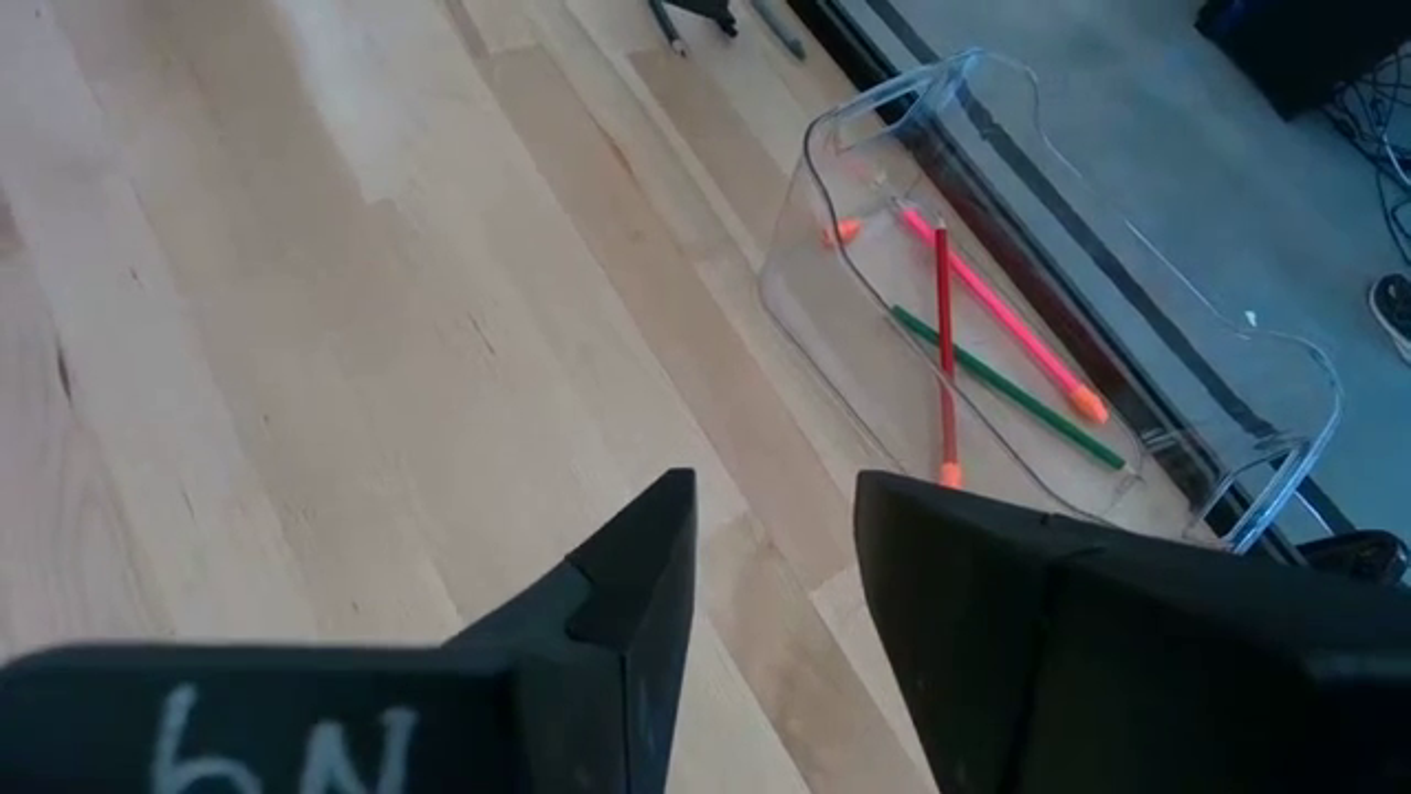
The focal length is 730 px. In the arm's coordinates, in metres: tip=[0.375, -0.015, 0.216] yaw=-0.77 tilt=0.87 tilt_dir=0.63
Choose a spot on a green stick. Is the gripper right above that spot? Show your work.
Green stick: at (913, 323)
Where the gripper would land: (623, 686)
Offset right in the image ≈ 0.159 m
Offset up in the image ≈ 0.205 m
Image right, in the arm's axes = (cos(yaw), sin(yaw)) = (cos(-0.77), sin(-0.77)) = (0.718, -0.696)
Image up, in the arm's axes = (-sin(yaw), cos(yaw)) = (0.696, 0.718)
Move = offset right × image right + offset up × image up = 0.159 × (0.718, -0.696) + 0.205 × (0.696, 0.718) = (0.257, 0.037) m
New position = tip + move = (0.375, -0.015) + (0.257, 0.037) = (0.632, 0.022) m
Distance to move = √(0.257² + 0.037²) = 0.260 m
Lined up (within 0.02 m)? 0.260 ≥ 0.02, so no
